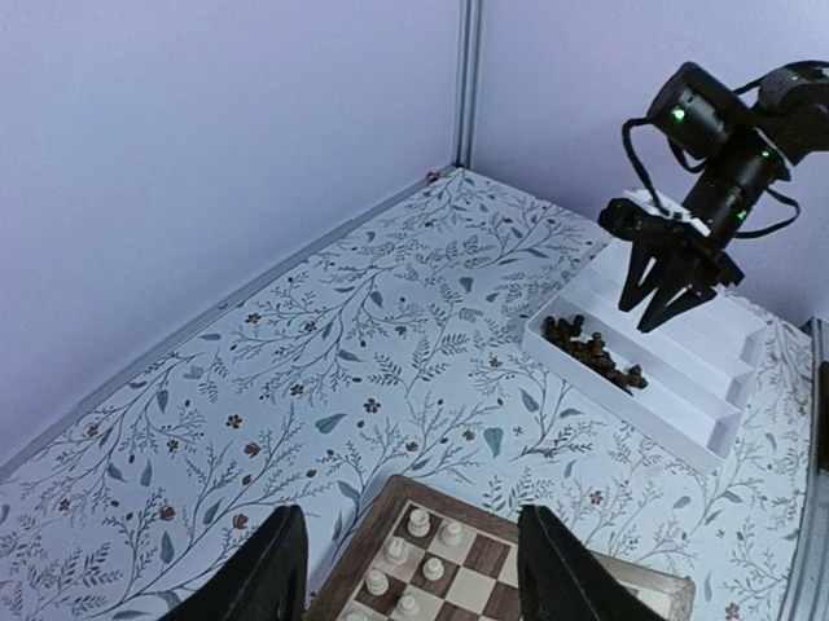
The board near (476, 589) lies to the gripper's right.
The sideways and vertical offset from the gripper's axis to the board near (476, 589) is 5 centimetres right and 23 centimetres down.
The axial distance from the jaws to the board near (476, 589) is 10 centimetres.
